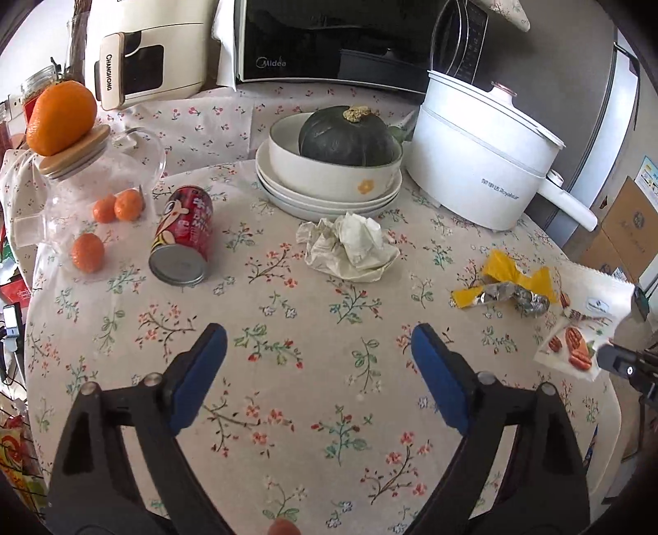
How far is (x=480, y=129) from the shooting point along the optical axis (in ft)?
0.715

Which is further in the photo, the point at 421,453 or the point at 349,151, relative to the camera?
the point at 349,151

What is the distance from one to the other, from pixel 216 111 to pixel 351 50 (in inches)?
8.52

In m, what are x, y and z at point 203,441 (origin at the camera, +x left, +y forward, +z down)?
(0.075, 0.120, 0.119)

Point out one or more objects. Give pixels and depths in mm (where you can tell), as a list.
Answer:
- pecan packet (584, 329)
- stacked plates (329, 206): 234 mm
- table (313, 412): 147 mm
- yellow wrapper (510, 284): 195 mm
- red can (185, 236): 175 mm
- crumpled tissue (350, 247): 190 mm

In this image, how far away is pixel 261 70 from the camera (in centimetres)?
25.2

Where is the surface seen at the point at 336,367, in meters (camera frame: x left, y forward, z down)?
(-0.013, 0.171, 0.078)

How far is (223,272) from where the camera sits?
0.700 feet

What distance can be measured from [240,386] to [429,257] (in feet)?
0.723

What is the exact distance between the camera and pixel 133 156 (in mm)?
274

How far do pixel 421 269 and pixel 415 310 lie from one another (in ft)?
0.167

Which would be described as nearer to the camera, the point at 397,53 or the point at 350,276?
the point at 350,276

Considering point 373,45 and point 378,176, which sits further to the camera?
point 373,45

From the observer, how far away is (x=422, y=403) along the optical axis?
0.155 metres

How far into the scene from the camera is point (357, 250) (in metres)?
0.188

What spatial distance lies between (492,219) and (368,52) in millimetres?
306

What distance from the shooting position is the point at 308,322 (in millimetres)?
193

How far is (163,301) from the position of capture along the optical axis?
0.185 metres
